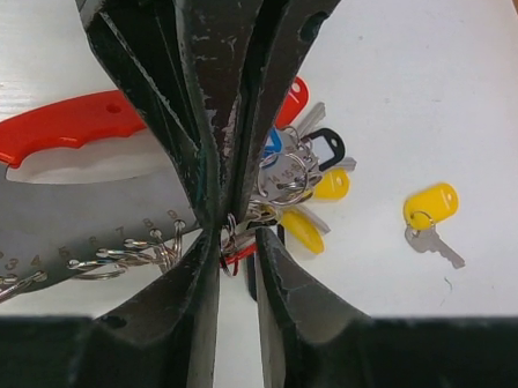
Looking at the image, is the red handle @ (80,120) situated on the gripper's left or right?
Left, no doubt.

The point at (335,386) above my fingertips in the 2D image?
No.

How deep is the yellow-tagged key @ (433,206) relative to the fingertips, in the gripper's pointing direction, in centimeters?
It's 8.8cm.

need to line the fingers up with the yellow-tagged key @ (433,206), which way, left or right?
Confirmed: right.

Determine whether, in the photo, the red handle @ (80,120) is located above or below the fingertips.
In the photo, the red handle @ (80,120) is above the fingertips.

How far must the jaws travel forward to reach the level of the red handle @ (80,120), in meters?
0.064m.

